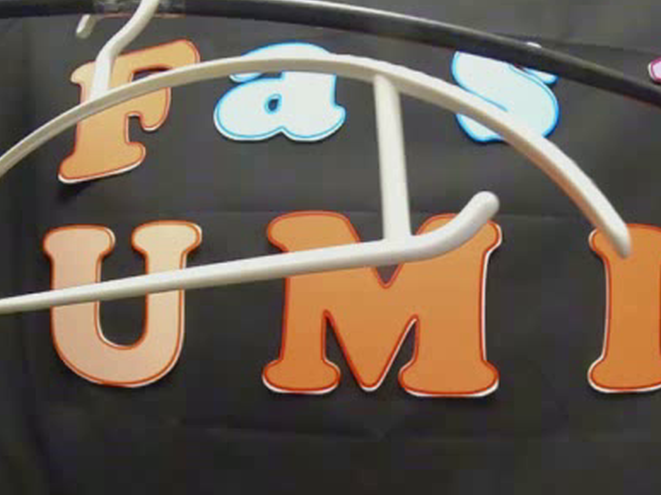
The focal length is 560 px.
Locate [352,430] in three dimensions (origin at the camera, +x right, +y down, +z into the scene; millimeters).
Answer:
(36, 329, 822)

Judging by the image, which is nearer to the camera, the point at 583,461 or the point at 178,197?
the point at 583,461

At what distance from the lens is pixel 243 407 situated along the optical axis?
86.5cm

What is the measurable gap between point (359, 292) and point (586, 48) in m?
0.733

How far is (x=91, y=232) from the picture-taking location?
1.009 metres

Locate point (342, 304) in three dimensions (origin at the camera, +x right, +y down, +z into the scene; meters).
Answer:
(0.020, 0.108, 0.906)

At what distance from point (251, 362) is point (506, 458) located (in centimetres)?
45.6

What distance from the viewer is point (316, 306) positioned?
2.990 feet

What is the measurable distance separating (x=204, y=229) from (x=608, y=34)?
0.949 meters

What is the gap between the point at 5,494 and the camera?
0.851 metres

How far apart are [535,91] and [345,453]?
0.816m

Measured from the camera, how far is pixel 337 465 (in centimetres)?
80.4

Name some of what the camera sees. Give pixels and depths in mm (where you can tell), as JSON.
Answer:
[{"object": "white hanger", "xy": [289, 173]}, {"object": "black rail", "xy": [323, 9], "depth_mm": 287}]

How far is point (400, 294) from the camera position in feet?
2.944

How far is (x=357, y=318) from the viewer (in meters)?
0.893

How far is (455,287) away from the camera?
884mm

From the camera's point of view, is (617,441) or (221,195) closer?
(617,441)
